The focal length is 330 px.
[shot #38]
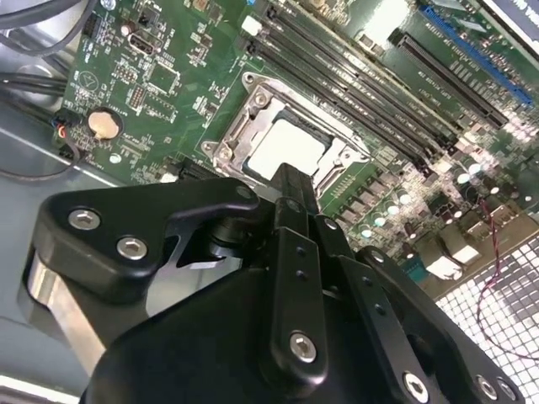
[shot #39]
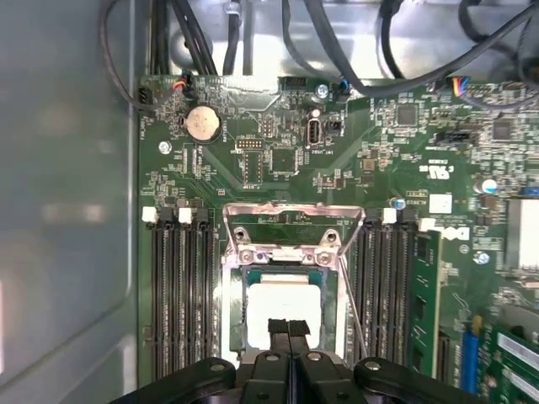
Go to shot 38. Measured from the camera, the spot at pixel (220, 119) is 0.225 m away.
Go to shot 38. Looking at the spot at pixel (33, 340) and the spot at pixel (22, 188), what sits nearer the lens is the spot at pixel (33, 340).
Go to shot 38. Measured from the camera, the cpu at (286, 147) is 0.226 m away.
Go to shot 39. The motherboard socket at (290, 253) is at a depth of 0.202 m.
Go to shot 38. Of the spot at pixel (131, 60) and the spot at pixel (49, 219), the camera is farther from the spot at pixel (131, 60).
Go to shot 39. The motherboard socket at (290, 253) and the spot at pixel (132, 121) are 0.124 m apart.
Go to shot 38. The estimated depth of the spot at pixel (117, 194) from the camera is 0.083 m.
